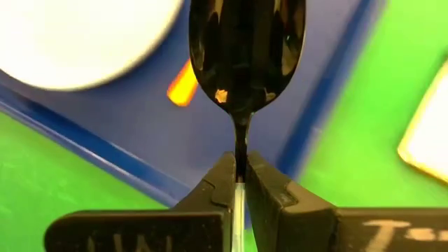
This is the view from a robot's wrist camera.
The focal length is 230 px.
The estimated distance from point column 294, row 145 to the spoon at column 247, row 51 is 14.2 cm.
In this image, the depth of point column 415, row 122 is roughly 20.3 cm.
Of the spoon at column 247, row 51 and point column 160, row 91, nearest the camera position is the spoon at column 247, row 51.
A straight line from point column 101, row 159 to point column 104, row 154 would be 0.6 cm long.
